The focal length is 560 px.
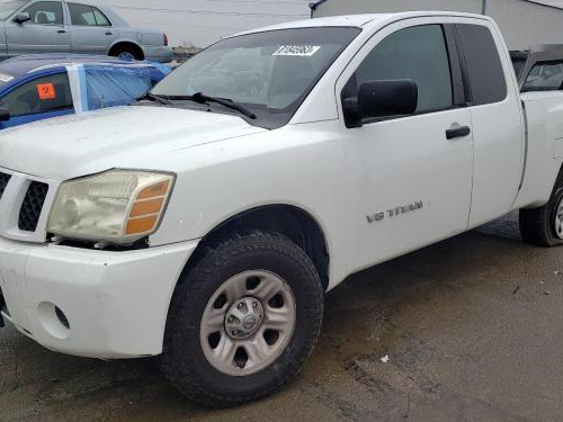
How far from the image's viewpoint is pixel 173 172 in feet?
7.42

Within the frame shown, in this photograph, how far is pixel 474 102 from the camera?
12.0 feet

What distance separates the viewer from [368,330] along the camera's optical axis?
346cm

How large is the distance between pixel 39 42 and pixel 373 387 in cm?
1000

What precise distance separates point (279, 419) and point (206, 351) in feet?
1.55

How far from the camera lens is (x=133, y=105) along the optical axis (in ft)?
11.8

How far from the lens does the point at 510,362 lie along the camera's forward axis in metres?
3.08

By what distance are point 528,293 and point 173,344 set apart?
277 cm

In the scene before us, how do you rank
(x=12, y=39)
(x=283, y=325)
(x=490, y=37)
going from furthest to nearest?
(x=12, y=39) → (x=490, y=37) → (x=283, y=325)

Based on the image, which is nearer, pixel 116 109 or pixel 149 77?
pixel 116 109

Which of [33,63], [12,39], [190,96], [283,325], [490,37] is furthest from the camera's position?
[12,39]

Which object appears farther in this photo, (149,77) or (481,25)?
(149,77)

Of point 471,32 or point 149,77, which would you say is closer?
point 471,32

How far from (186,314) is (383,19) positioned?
6.72 ft

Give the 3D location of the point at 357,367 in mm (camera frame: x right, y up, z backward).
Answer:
(405, -833, -3033)

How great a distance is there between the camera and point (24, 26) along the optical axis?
33.9 ft

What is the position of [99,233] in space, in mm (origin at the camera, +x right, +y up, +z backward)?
(-706, -87, -2199)

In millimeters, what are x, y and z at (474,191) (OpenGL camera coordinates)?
(1247, 124, -3633)

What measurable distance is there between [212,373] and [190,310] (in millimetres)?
347

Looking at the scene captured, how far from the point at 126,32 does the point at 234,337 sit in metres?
10.5

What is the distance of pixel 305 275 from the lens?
106 inches

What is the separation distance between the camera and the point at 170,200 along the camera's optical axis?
7.35 ft

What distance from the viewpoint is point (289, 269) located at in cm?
264
